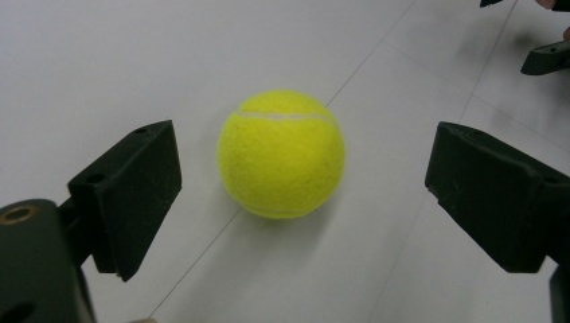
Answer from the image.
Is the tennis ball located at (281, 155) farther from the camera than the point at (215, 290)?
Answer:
no
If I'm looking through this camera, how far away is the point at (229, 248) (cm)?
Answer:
It's about 16.0 cm away.
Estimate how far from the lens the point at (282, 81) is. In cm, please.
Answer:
Somewhere near 22.2 cm.
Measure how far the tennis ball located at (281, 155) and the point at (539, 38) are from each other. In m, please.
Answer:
roughly 0.363 m
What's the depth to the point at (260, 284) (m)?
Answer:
Close to 0.153 m.
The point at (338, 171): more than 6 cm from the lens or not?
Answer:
yes
